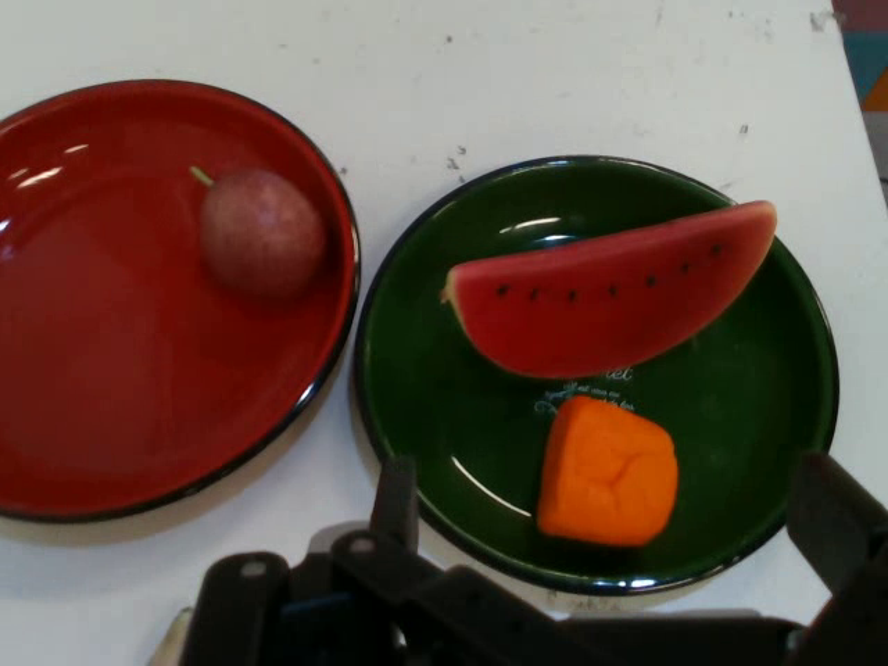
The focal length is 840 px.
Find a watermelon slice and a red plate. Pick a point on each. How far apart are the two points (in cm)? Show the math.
Watermelon slice: pixel (611, 297), depth ≈ 38.1 cm
Red plate: pixel (113, 403), depth ≈ 42.4 cm
Difference in the image plane ≈ 24.7 cm
Depth difference = 42.4 - 38.1 = 4.3 cm
Distance = sqrt(difference in the image plane^2 + depth difference^2) = sqrt(24.7^2 + 4.3^2) = 25.1 cm
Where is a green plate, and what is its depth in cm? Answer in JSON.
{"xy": [418, 418], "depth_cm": 41.0}
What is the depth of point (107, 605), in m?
0.385
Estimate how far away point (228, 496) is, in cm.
40.5
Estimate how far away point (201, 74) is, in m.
0.520
